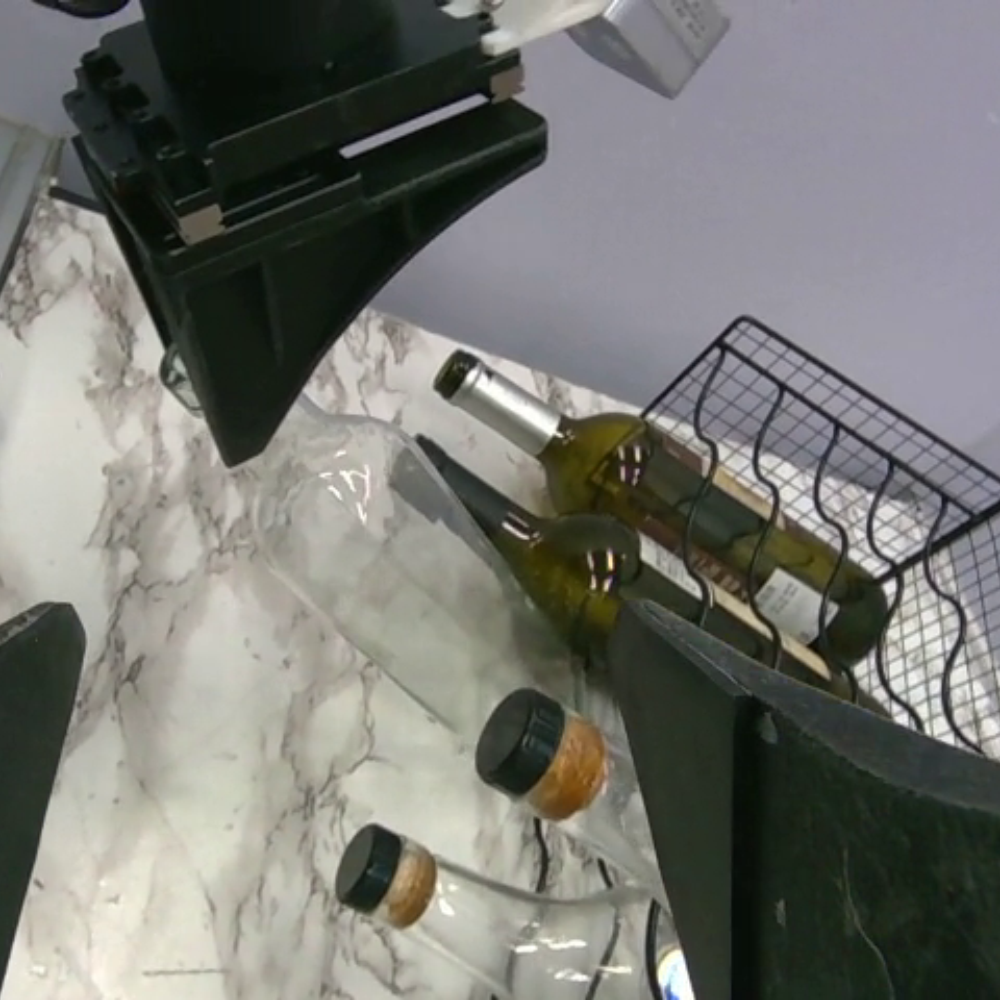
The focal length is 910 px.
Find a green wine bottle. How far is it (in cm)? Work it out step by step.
Pixel: (586, 567)
Edges: (584, 653), (652, 544)
Apparent size = sqrt((652 - 584)^2 + (653 - 544)^2) = 128 px
Physical size ≈ 6.1 cm
Distance = focal length * physical size / apparent size = 910 * 6.1 / 128 = 43.4 cm
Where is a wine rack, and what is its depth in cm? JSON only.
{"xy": [857, 473], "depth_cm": 74.1}
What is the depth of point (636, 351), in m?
0.667
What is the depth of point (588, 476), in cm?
49.5
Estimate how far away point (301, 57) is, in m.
0.187
